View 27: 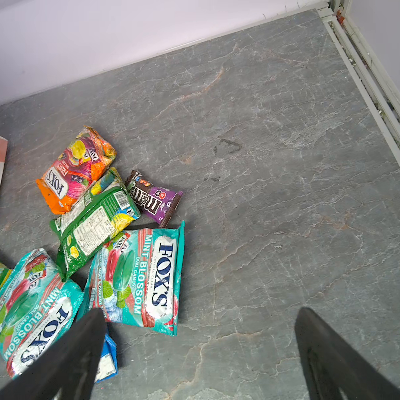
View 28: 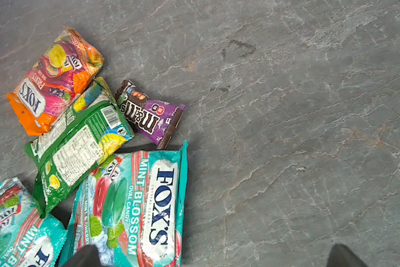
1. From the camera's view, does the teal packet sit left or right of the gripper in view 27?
left
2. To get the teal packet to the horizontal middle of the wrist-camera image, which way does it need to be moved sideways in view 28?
right
